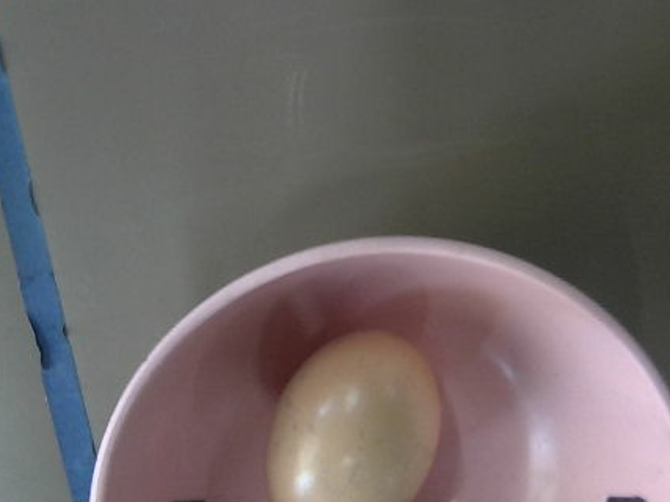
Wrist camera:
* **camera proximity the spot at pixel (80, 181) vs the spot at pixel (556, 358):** The spot at pixel (556, 358).
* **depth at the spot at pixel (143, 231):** 20.3 cm.
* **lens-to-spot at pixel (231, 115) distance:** 19.8 cm.
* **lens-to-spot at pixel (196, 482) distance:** 18.9 cm.
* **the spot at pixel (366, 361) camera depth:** 18.5 cm.
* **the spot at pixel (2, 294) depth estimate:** 20.7 cm.
